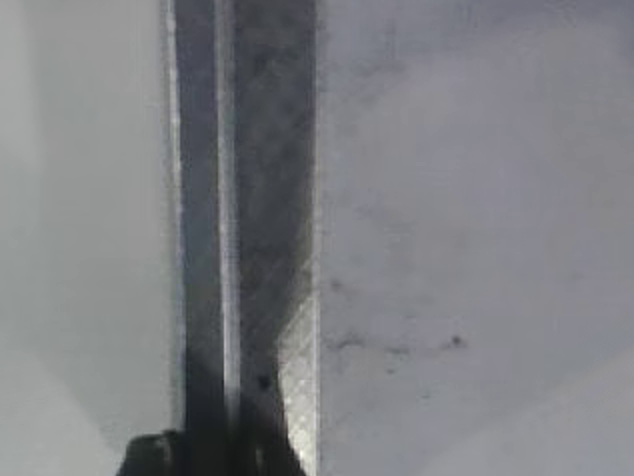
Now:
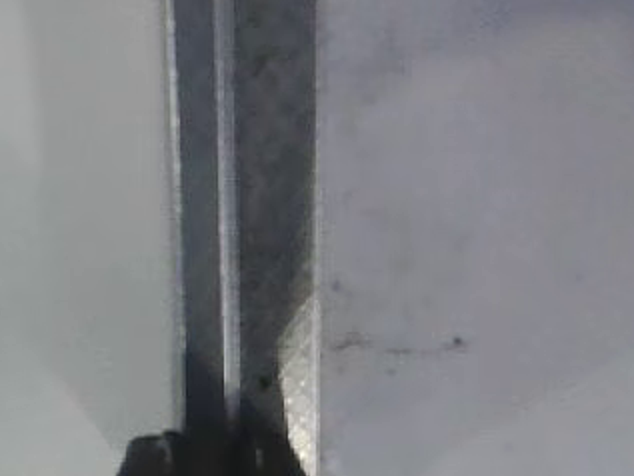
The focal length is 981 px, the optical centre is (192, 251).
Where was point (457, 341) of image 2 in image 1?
[456, 340]
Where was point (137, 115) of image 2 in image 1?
[136, 114]
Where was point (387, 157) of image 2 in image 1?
[386, 156]
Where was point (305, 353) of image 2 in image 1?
[304, 352]
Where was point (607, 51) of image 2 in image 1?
[604, 50]
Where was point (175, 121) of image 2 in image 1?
[175, 120]
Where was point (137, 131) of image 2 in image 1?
[136, 130]
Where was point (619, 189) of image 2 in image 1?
[616, 188]
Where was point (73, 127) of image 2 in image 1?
[72, 126]
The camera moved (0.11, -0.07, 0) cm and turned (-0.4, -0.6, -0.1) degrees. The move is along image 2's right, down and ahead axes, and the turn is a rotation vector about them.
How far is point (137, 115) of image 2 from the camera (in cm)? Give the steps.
Same point in image 1: (136, 114)
Lens distortion: small
Corrected for the turn = (136, 114) rotated by (0.4, 0.6, 0.1) degrees = (146, 107)
Disparity in x = 146 - 137 = 9 px, too small to triangulate
Depth by eye ~ 10.9 cm
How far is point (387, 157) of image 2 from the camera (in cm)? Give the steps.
Same point in image 1: (386, 156)
Lens distortion: small
Corrected for the turn = (386, 156) rotated by (0.4, 0.6, 0.1) degrees = (397, 149)
Disparity in x = 397 - 387 = 10 px
Pixels from centre = 397 - 192 = 205 px
Depth = (focal length * move right - pixels from centre * move ahead) / disparity = (981 * 0.11 - 205 * 0) / 10 = (107.91 - 0) / 10 = 107.91 / 10 = 10.8 cm
